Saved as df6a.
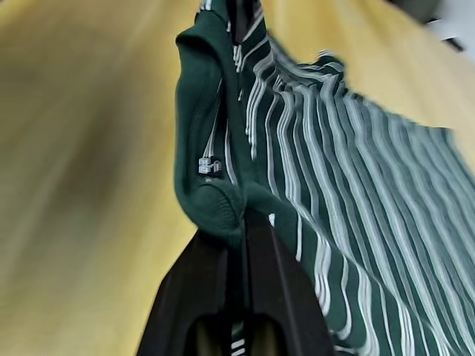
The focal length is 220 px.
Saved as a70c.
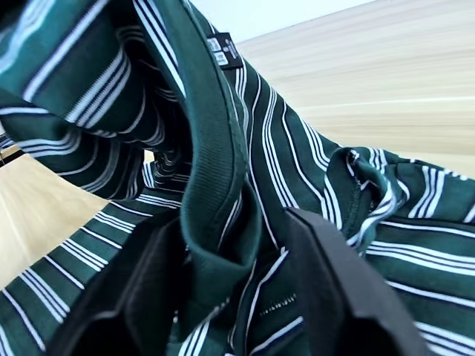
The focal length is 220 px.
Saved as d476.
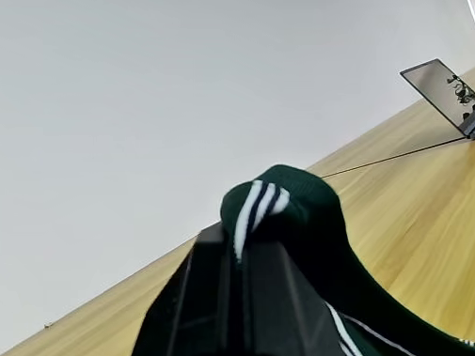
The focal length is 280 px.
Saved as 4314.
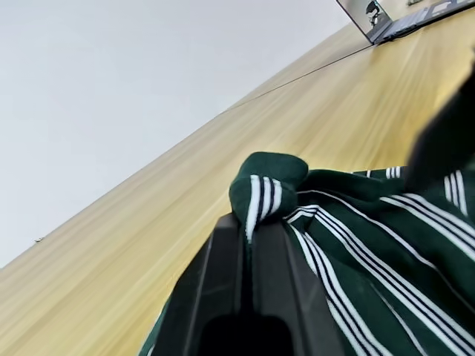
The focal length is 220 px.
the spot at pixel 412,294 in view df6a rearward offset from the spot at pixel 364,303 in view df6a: 3 cm.
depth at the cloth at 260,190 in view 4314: 8 cm.
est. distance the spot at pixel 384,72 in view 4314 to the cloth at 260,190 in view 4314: 40 cm.
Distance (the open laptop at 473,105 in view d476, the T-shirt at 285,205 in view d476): 80 cm.
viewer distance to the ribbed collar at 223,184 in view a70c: 8 cm.
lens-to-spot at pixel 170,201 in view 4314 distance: 39 cm.
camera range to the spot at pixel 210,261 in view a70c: 7 cm.
